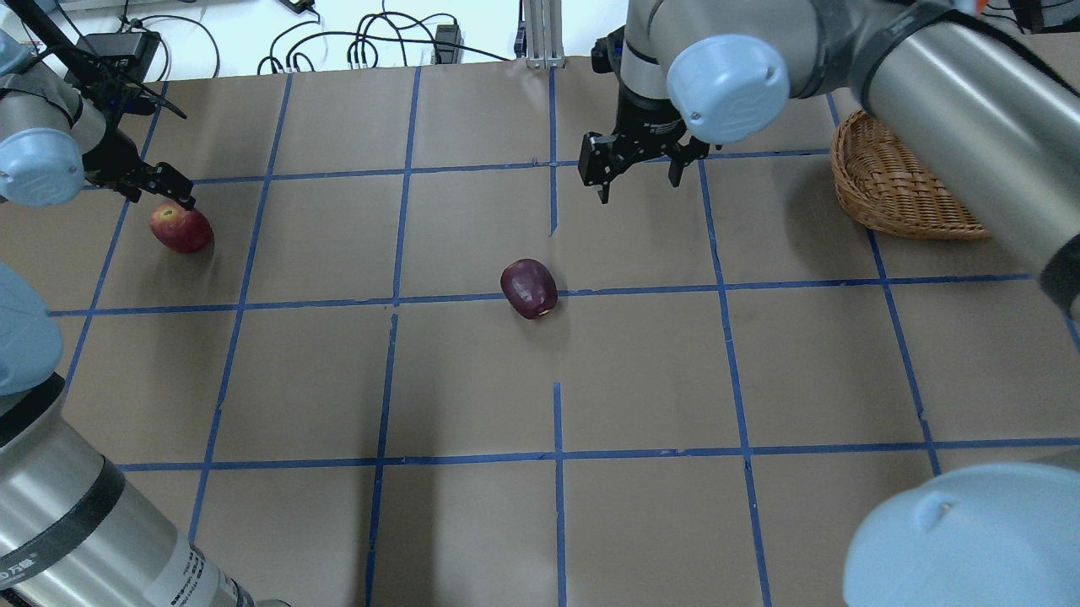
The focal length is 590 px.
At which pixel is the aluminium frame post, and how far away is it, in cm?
(542, 18), 97.3 cm
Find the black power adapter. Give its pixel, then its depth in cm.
(127, 57), 122.6 cm
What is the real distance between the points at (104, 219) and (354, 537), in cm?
70.4
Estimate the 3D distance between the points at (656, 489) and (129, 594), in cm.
56.3
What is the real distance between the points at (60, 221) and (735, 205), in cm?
111.8
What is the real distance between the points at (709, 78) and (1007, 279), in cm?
73.2
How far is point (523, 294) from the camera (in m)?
0.816
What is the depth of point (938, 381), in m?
0.800
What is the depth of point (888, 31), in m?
0.399
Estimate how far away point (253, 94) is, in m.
1.091
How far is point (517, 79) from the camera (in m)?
1.057
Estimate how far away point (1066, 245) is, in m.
0.294
